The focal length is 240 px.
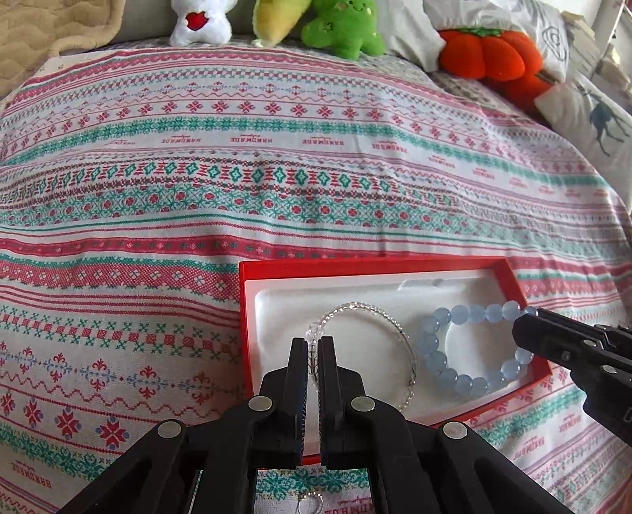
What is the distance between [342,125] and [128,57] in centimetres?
31.6

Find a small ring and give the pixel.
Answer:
(310, 502)

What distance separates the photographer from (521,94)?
51.2cm

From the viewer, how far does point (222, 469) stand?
51 millimetres

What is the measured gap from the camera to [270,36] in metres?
0.385

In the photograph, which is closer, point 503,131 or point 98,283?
point 98,283

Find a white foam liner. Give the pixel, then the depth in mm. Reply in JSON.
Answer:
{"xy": [277, 301], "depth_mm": 142}

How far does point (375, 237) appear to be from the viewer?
0.215 metres

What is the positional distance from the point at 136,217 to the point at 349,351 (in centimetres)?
17.1

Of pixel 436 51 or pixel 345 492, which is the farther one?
pixel 436 51

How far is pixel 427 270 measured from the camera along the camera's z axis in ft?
0.543

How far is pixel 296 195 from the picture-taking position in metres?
0.218

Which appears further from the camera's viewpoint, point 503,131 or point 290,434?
point 503,131

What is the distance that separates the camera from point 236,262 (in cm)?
17.7

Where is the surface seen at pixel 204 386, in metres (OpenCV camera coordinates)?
(-0.058, 0.063, 0.132)

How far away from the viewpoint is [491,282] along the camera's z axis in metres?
0.176

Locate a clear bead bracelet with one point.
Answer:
(367, 312)

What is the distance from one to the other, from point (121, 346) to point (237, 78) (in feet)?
0.982

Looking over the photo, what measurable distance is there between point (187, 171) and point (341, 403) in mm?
197

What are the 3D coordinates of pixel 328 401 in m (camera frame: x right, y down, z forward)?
(0.004, 0.041, 0.080)
